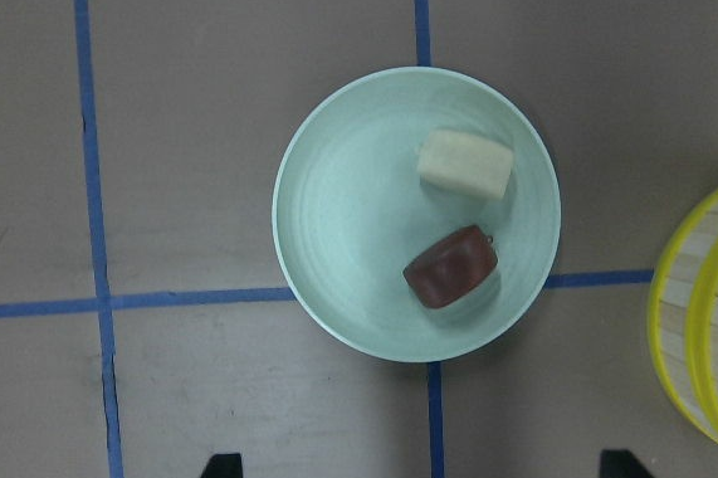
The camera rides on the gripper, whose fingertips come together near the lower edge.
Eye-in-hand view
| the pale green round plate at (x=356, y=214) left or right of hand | left |
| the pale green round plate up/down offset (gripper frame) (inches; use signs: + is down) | -2.3 |
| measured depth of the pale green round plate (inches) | 16.6 |
